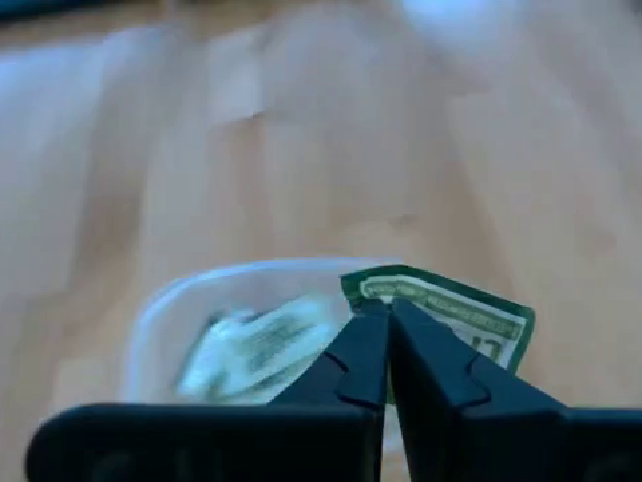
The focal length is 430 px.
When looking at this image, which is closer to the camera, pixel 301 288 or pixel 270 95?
pixel 301 288

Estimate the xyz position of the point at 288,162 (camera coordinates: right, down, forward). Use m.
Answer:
(-0.025, -0.060, 0.335)

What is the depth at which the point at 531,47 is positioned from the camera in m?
0.358

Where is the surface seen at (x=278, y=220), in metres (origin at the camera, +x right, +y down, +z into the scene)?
(-0.030, -0.015, 0.311)

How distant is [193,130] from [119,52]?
145 millimetres

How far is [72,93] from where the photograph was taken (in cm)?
41.3

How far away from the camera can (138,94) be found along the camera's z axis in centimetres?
39.8

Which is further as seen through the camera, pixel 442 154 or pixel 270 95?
pixel 270 95

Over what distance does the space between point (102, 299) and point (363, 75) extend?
0.268 m

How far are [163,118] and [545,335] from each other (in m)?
0.337

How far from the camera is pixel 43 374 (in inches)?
11.00

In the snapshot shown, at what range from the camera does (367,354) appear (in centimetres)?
7.4

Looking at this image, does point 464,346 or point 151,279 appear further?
point 151,279

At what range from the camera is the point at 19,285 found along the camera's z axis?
0.315 meters

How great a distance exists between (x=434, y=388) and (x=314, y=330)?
0.547 ft

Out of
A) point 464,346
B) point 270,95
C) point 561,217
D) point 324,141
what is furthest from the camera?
point 270,95

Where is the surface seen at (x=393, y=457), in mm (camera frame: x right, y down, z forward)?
(38, 112, 222)

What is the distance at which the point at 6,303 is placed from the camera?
0.310 meters

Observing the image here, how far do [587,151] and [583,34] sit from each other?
0.429 ft

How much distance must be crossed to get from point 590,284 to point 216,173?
0.271 meters

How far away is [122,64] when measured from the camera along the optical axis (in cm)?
42.2

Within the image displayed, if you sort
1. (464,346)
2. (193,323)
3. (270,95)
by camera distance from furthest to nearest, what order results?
(270,95) > (193,323) > (464,346)

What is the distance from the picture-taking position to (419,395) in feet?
0.250
